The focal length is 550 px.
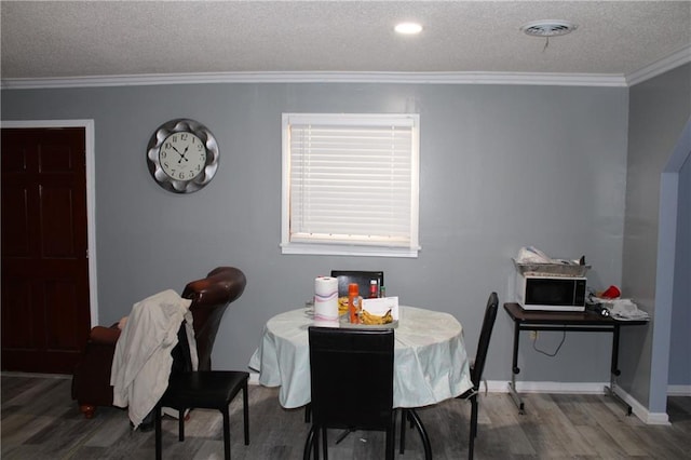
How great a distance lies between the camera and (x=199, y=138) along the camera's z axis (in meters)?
4.44

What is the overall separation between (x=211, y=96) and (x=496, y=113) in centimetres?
229

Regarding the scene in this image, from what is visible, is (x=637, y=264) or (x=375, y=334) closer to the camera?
(x=375, y=334)

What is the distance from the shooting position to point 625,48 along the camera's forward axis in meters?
3.41

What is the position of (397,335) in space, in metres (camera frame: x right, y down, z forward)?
(0.29, 0.59, 3.06)

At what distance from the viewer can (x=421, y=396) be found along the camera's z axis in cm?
286

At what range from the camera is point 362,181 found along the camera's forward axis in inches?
173

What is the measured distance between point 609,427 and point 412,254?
6.01 ft

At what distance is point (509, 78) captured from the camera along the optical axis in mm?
4266

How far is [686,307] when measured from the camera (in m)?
4.30

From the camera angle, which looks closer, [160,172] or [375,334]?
[375,334]

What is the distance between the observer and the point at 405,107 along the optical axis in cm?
434

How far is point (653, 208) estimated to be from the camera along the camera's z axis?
3.89 metres

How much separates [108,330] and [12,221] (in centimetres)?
175

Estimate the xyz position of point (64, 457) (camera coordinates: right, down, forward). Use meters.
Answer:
(-1.69, 1.37, 3.30)

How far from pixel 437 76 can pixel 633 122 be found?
1.54 metres

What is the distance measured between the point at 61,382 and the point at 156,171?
6.30ft

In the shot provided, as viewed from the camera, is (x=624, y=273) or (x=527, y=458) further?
(x=624, y=273)

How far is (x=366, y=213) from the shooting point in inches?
173

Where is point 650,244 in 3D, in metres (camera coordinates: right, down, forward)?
(2.18, 0.10, 3.93)

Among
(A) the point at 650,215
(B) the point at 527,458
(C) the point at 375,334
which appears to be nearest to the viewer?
(C) the point at 375,334

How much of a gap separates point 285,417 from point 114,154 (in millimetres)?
2553

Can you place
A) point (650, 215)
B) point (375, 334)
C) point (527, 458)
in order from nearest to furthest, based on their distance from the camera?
point (375, 334) → point (527, 458) → point (650, 215)
